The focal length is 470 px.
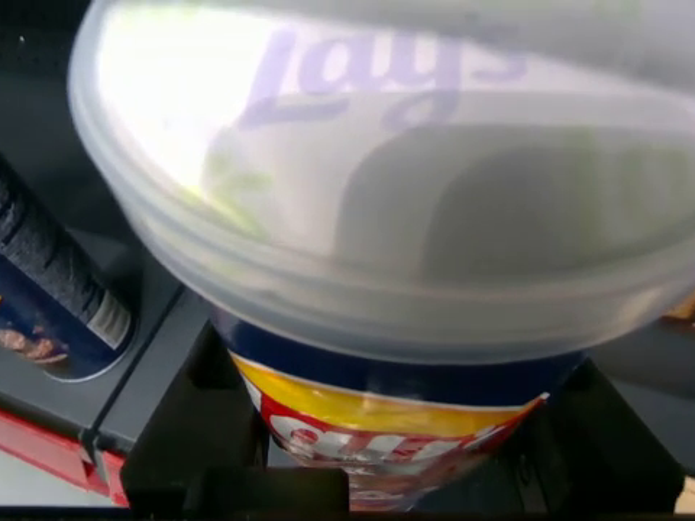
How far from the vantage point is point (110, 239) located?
1.239 ft

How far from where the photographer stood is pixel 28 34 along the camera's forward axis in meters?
0.44

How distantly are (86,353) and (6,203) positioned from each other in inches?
4.54

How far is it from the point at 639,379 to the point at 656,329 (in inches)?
1.36

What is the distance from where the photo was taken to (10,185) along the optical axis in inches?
8.04

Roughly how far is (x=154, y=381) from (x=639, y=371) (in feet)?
0.98

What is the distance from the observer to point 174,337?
319 millimetres

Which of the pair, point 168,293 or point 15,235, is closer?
point 15,235

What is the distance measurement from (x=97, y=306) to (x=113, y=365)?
0.05 meters

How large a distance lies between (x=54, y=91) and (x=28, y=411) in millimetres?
330

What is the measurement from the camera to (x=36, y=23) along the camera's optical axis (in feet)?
1.42

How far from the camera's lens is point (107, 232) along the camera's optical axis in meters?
0.38

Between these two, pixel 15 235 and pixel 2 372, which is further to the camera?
pixel 2 372

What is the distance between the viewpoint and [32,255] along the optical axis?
22.0 centimetres

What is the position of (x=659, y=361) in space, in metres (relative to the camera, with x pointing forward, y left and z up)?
(0.280, -0.184, -0.059)

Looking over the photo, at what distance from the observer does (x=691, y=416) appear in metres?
0.27

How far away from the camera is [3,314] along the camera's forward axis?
0.22 metres

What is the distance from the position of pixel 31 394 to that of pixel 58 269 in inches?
5.28

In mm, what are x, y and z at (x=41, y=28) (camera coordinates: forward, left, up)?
(433, 286, 217)

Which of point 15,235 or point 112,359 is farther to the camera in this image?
point 112,359

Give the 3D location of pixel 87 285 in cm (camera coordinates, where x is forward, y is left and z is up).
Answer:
(26.3, 14.7, -1.4)
